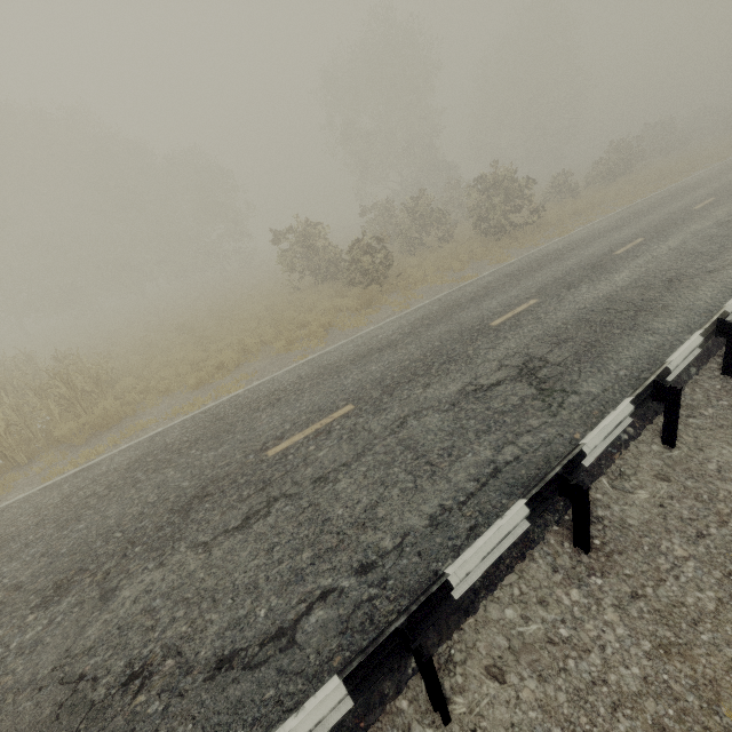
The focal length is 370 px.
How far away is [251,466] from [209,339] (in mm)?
9718

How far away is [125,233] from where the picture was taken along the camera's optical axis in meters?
35.0

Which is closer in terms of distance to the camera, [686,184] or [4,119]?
[686,184]

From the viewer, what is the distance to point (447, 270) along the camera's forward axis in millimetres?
16062

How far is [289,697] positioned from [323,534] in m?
1.55

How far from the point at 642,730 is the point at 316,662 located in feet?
8.03

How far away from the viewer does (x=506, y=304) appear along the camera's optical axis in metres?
9.72

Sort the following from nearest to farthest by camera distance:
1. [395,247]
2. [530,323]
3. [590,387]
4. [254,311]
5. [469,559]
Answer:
1. [469,559]
2. [590,387]
3. [530,323]
4. [254,311]
5. [395,247]

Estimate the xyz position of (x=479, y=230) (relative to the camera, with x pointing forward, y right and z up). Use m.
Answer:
(19.17, 5.96, 7.10)

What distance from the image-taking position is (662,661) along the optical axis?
2.80m

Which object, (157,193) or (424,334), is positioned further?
(157,193)

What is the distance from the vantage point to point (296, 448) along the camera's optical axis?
613cm

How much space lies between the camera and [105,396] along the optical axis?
36.6 feet

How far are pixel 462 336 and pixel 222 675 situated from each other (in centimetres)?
722

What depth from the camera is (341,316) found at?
1333 cm

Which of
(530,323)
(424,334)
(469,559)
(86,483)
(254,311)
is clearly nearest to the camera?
(469,559)

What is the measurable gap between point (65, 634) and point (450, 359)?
6.95 m

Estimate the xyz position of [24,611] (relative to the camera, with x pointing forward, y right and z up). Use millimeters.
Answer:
(4469, -4169, -2995)

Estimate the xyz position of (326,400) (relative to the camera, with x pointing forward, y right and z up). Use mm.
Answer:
(7418, -800, -707)

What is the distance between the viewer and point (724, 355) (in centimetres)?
536

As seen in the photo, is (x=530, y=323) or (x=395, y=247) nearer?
(x=530, y=323)

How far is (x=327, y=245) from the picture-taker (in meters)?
18.1
